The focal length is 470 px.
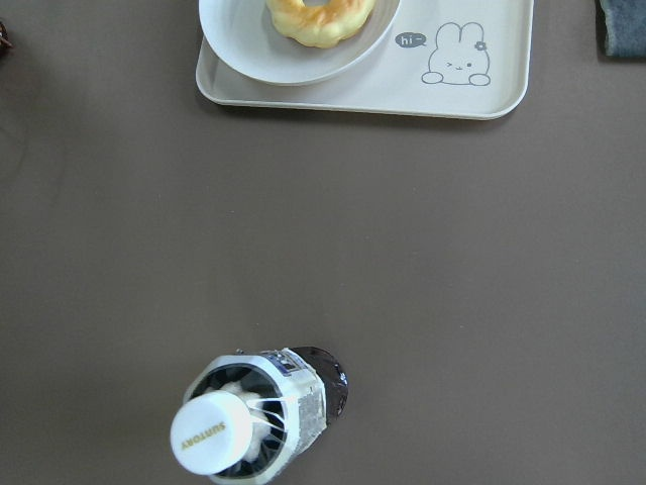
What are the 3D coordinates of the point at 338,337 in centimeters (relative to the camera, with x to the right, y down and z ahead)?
(1.2, 8.1, 39.0)

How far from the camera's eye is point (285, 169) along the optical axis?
0.431 metres

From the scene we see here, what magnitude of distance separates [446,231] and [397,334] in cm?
9.5

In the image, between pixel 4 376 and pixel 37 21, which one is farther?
pixel 37 21

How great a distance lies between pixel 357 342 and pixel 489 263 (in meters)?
0.125

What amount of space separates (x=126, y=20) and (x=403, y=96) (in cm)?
31.3

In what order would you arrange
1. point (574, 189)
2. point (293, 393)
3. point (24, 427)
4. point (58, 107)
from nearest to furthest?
point (293, 393) < point (574, 189) < point (24, 427) < point (58, 107)

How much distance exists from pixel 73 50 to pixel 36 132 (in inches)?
3.91

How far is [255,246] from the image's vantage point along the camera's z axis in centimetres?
42.0

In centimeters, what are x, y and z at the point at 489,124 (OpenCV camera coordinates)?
(14.3, -10.1, 40.4)

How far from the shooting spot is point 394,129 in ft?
1.374

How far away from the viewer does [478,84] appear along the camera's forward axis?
41.2 cm

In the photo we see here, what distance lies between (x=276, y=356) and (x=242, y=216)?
0.192 metres

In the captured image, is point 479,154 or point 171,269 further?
point 171,269

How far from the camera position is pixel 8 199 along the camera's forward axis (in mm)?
481

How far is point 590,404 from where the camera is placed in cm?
34.6

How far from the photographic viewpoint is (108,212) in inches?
17.95

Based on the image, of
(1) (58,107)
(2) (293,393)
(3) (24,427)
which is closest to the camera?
(2) (293,393)

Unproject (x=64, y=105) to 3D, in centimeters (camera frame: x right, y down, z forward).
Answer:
(-27.5, -14.3, 49.3)

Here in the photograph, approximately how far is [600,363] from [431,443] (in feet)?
0.461

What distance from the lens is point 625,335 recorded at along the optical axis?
0.351 metres

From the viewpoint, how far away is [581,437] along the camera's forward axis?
1.124 feet

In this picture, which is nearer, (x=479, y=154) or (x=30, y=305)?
(x=479, y=154)
